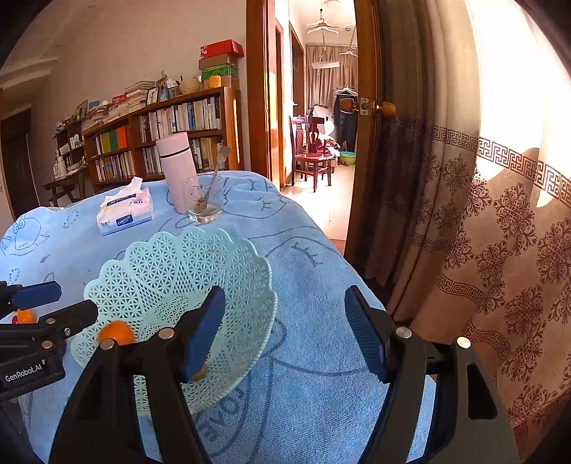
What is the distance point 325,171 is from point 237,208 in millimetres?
2774

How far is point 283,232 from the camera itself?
0.33 m

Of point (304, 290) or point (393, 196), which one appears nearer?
point (304, 290)

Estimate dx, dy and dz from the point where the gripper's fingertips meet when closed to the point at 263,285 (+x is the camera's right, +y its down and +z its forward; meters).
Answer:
(-0.019, 0.011, 0.068)

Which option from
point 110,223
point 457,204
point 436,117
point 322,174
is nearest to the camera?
point 110,223

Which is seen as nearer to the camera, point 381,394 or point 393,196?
point 381,394

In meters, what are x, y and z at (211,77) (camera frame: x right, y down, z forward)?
(-0.413, -0.905, 0.984)

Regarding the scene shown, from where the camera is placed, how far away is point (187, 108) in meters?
1.15

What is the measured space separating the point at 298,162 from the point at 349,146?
1.88 metres

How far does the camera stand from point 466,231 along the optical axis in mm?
423

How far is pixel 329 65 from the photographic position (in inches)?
146.36

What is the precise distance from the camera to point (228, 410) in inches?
5.17

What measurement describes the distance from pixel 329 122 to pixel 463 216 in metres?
2.74

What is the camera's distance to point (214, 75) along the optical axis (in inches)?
40.77

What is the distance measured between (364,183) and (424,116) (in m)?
0.47

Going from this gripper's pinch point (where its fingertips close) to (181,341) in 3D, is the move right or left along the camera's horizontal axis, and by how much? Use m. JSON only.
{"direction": "left", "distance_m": 0.040}

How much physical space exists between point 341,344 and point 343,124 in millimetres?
4691

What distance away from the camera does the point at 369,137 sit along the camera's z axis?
0.58m

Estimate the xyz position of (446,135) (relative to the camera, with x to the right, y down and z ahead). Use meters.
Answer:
(0.532, -0.319, 0.513)

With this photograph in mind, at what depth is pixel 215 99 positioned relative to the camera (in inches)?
43.25

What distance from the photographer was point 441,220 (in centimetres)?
62.6

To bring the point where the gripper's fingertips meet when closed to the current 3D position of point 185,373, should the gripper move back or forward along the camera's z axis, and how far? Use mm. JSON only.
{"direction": "back", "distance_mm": 69}

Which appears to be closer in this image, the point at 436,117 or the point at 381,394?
the point at 381,394

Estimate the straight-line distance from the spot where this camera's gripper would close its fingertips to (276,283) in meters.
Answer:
0.12

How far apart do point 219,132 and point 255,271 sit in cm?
119.8

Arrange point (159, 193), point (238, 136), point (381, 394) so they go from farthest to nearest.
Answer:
point (238, 136) > point (159, 193) > point (381, 394)

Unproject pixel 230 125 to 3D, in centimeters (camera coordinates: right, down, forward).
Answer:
(-30.6, -63.6, 115.3)
